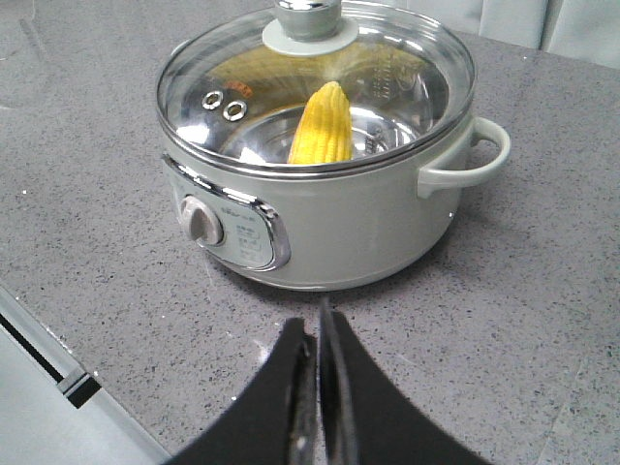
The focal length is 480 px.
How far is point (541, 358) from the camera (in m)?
0.338
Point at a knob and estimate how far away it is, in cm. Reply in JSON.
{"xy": [199, 220], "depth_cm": 32.8}
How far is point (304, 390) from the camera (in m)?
0.084
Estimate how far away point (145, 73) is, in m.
0.674
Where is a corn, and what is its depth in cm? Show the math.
Position in the image: (324, 136)
Edge pixels: (299, 122), (351, 122)
Apparent size = 351 - 299 = 52 px
Real size ≈ 4.4 cm
Distance from the camera = focal length * real size / apparent size = 480 * 4.4 / 52 = 40.6 cm
